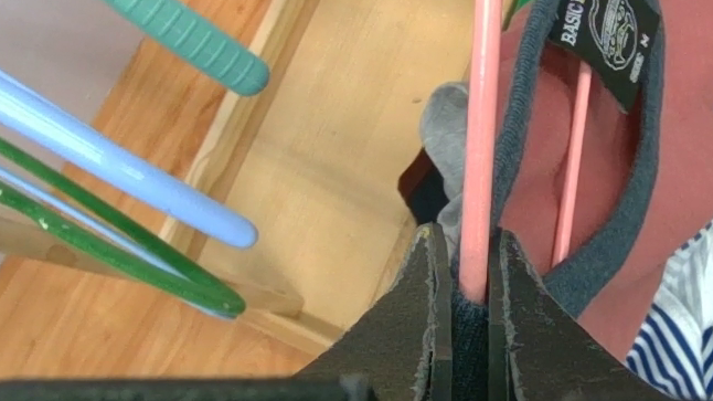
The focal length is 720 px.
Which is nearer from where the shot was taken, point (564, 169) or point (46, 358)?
point (564, 169)

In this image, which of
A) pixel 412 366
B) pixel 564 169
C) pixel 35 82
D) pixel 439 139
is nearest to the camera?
pixel 412 366

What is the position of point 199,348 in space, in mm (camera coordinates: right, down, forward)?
(-141, 136, 705)

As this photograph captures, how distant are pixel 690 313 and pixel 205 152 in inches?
18.09

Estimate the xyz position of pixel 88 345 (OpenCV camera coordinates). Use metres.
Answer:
(-0.254, 0.139, 0.756)

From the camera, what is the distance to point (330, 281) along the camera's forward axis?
0.662 m

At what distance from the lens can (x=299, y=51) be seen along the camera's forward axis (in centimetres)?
74.4

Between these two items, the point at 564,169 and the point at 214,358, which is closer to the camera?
the point at 564,169

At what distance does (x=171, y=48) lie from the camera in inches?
9.85

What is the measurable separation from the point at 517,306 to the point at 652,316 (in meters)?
0.359

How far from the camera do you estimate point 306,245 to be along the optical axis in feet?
2.238

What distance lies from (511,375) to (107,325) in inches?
28.77

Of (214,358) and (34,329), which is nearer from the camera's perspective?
(214,358)

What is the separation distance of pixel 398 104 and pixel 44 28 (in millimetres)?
359

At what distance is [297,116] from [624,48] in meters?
0.548

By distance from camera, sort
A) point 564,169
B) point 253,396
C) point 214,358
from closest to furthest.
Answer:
1. point 253,396
2. point 564,169
3. point 214,358

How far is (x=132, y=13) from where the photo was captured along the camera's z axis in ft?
0.796

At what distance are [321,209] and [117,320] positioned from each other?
0.234 meters

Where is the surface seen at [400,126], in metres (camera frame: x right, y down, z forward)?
(0.043, -0.070, 0.675)

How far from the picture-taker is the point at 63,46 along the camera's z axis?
77.5 centimetres

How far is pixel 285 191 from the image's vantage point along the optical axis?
0.707 metres

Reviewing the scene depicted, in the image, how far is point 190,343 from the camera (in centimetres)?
71.0

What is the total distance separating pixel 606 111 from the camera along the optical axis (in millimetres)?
197
